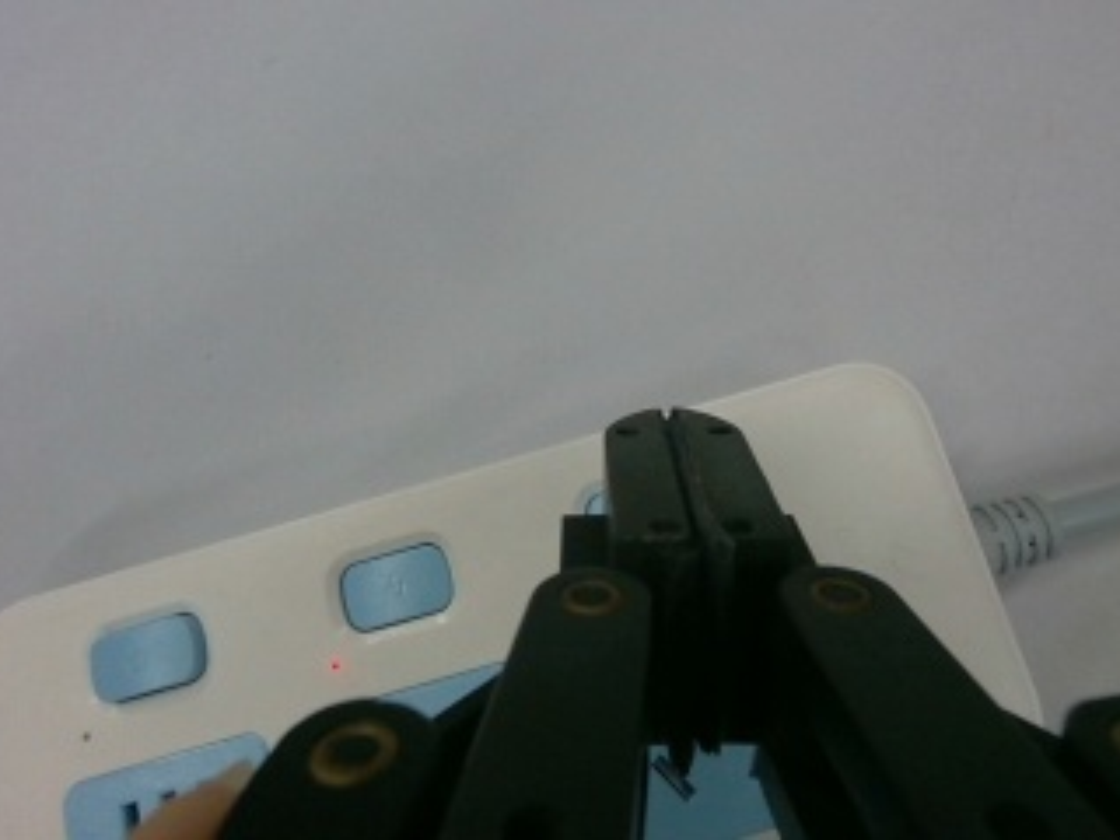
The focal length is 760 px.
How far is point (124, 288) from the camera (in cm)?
17.1
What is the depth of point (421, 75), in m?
0.179
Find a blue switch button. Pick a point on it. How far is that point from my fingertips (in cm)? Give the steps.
Where the fingertips would meet: pixel (670, 470), depth ≈ 11.4 cm
Blue switch button: pixel (148, 656), depth ≈ 12.3 cm
Ahead = object depth - fingertip depth = 12.3 - 11.4 = 0.9 cm
Right of the fingertips ≈ -8.4 cm
Down from the fingertips ≈ 3.1 cm
Straight-line distance = √(ahead² + right² + down²) = √(0.9² + (-8.4)² + 3.1²) = 9.0 cm
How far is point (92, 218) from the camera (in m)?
0.175
